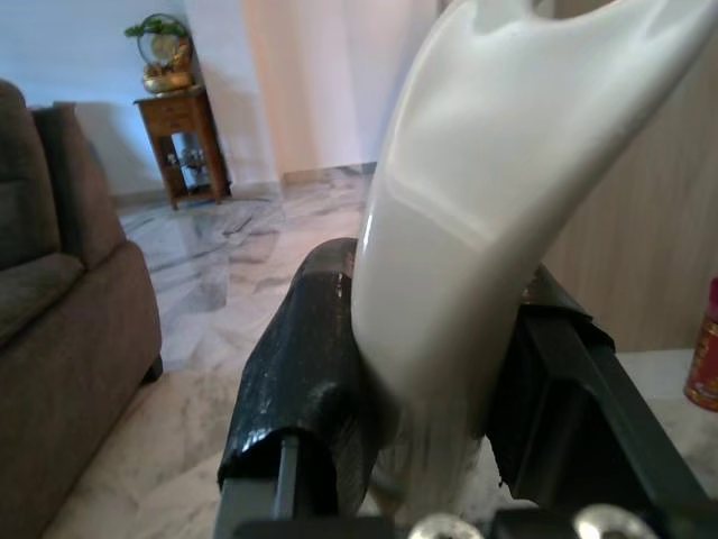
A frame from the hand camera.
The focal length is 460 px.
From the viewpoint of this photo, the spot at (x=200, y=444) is 117.4 cm away.
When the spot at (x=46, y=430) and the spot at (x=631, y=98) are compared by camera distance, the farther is the spot at (x=46, y=430).
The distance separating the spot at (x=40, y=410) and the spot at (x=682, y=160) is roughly 144.0 cm.
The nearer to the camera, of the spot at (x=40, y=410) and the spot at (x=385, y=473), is the spot at (x=385, y=473).
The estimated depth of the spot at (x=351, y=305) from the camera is 6.6 cm.
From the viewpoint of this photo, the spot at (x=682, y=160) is 97.9 cm away.
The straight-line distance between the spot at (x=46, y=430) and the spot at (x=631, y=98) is 115.4 cm.
